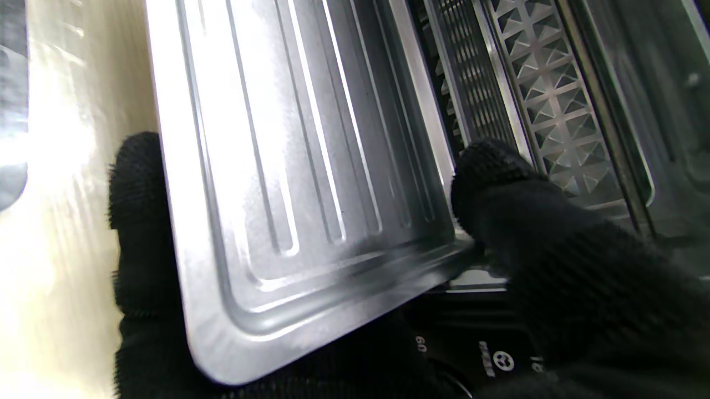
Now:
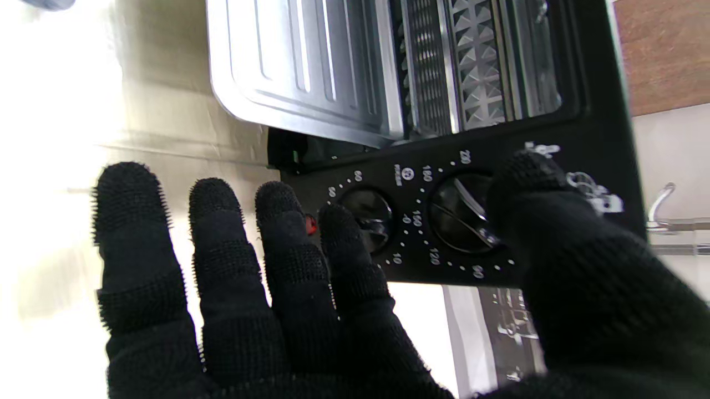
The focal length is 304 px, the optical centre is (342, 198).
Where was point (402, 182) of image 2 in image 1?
[496, 371]
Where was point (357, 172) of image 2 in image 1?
[419, 338]
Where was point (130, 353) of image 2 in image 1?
on the gripper
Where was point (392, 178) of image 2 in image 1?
[477, 360]
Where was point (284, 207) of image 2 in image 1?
moved
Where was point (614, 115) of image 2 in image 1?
out of view
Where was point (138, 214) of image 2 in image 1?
on the gripper
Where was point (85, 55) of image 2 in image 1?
[52, 257]
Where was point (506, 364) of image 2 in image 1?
out of view
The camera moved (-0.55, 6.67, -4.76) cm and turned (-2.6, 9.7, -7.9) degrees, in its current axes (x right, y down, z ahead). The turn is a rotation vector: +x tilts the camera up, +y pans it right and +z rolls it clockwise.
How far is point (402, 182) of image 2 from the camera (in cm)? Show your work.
Match in image 1: (496, 371)
Lens distortion: small
With the camera's turn undone = (496, 371) rotated by (2.6, -9.7, 7.9) degrees = (412, 358)
Parallax in y = 358 - 182 = 176 px
Pixels from centre = 358 - 198 = 160 px
Depth = (focal length × move down - pixels from centre × move ahead) / parallax = (304 × 6.67 - 160 × (-4.76)) / 176 = (2027.68 - (-761.6)) / 176 = 2789.28 / 176 = 15.8 cm
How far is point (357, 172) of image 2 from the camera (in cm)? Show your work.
Match in image 1: (419, 338)
Lens distortion: small
With the camera's turn undone = (419, 338) rotated by (2.6, -9.7, 7.9) degrees = (347, 324)
Parallax in y = 324 - 172 = 152 px
Pixels from centre = 324 - 198 = 126 px
Depth = (focal length × move down - pixels from centre × move ahead) / parallax = (304 × 6.67 - 126 × (-4.76)) / 152 = (2027.68 - (-599.76)) / 152 = 2627.44 / 152 = 17.3 cm
